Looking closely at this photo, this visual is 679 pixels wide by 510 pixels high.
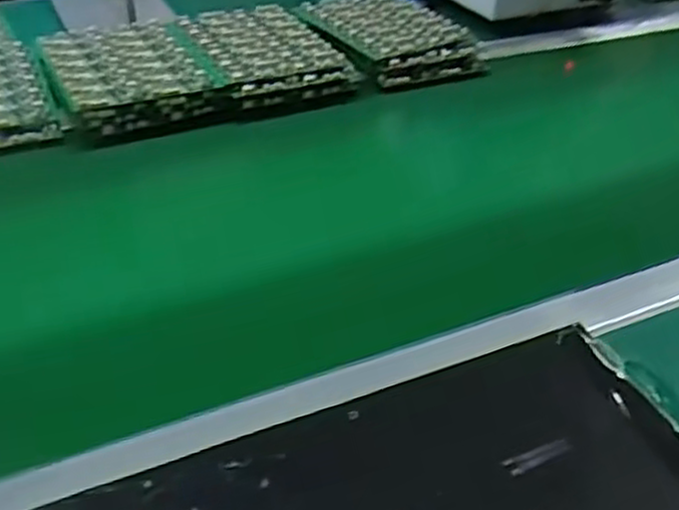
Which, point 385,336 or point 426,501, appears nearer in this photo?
point 426,501

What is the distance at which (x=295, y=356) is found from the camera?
3.950 feet

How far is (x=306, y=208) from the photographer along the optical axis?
1.237 m

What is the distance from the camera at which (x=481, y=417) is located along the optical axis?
1.669ft

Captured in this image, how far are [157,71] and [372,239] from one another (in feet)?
1.646

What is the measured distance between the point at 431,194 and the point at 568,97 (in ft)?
0.834

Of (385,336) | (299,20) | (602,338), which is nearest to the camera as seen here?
(602,338)

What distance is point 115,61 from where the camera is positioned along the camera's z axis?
0.805 metres

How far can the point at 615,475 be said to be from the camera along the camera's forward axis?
1.572ft

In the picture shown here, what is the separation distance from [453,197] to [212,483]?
0.780 metres

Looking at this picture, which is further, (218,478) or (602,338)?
(602,338)

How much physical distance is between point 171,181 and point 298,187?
8.16 inches

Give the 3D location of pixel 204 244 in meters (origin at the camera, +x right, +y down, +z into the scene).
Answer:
(-0.220, -0.017, 1.241)

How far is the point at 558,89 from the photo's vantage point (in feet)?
3.809

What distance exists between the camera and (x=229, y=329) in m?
1.222

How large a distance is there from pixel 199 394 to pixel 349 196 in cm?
39.3

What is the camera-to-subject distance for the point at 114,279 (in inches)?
47.46

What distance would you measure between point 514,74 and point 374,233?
0.324 meters

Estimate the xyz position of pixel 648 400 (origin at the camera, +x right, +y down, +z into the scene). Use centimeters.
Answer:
(21.7, 10.2, 53.4)

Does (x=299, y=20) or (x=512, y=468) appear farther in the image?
(x=299, y=20)

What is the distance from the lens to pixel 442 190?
1165 mm

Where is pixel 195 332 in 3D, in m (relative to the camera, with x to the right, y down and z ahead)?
(-0.230, 0.124, 1.219)

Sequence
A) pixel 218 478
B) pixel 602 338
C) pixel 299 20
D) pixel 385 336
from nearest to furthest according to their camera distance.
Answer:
1. pixel 218 478
2. pixel 602 338
3. pixel 299 20
4. pixel 385 336
